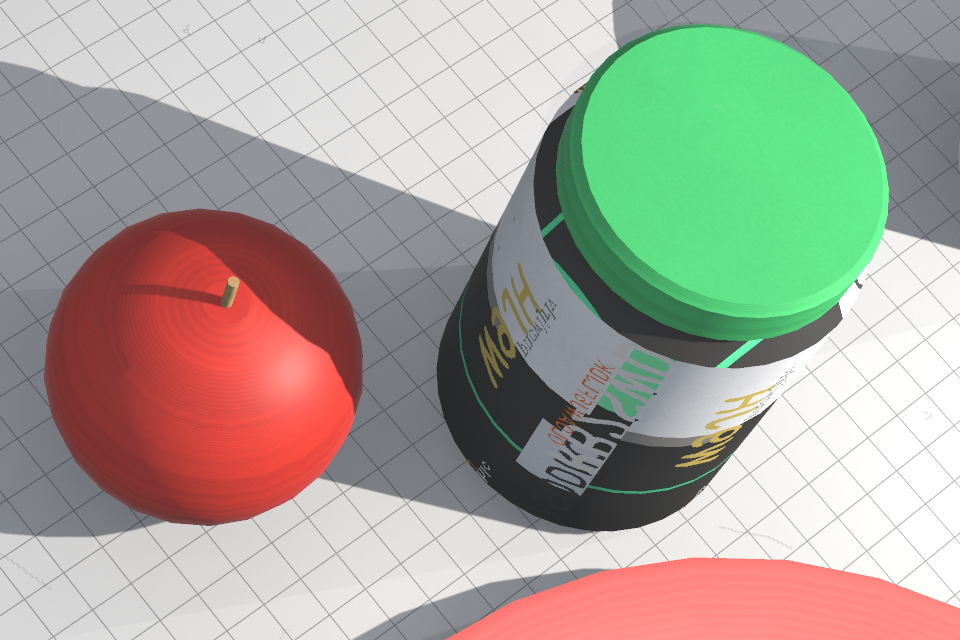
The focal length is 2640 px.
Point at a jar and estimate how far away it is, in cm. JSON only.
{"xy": [660, 275], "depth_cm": 53.2}
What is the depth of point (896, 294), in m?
0.687
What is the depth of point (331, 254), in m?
0.653
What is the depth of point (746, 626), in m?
0.618
